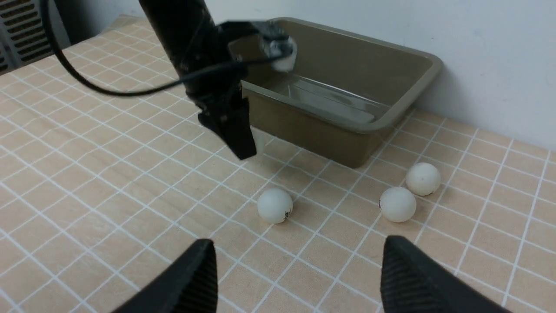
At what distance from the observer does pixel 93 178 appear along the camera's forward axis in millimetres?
512

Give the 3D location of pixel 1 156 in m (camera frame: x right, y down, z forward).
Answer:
(-0.396, -0.010, 0.547)

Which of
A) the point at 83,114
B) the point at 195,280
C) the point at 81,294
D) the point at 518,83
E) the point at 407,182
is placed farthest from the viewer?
the point at 83,114

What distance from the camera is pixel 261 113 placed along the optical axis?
54.8 centimetres

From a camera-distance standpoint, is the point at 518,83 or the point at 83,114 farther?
the point at 83,114

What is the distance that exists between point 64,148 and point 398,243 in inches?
22.43

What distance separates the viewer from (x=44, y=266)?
41.2 centimetres

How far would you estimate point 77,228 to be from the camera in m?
0.450

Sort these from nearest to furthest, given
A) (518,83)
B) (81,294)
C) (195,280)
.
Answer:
(195,280)
(81,294)
(518,83)

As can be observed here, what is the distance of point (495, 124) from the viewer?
1.878ft

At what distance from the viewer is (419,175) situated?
459mm

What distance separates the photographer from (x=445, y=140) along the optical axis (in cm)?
56.2

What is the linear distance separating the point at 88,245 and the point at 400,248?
414 millimetres

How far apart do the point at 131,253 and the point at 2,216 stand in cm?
17.7

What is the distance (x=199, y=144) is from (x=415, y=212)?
30.5cm

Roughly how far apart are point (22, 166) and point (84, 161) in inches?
3.19

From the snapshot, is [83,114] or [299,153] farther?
[83,114]

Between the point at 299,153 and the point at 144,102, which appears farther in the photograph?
the point at 144,102

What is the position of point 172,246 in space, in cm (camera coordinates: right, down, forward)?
(-12.4, 9.0, 43.0)

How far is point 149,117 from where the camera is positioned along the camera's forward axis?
2.025 ft

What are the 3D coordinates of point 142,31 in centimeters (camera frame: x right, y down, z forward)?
(-31.5, -29.0, 86.4)

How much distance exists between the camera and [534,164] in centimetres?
52.1

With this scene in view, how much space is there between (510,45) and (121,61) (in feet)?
2.145
